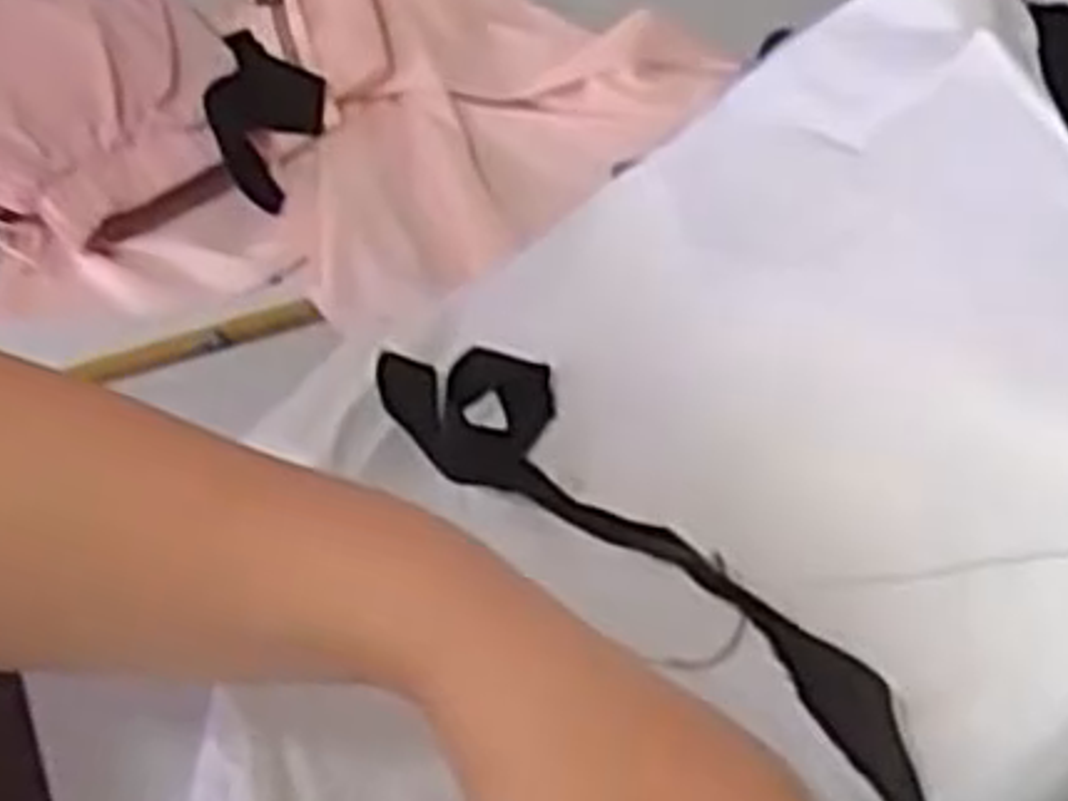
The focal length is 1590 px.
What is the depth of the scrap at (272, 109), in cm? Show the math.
Endpoints: (309, 70), (243, 195)
Actual size ≈ 6.3 cm
Apparent size = √((309 − 243)² + (195 − 70)²) = 141 px
Depth = focal length × actual size ÷ apparent size = 1590 × 6.3 ÷ 141 = 71.0 cm
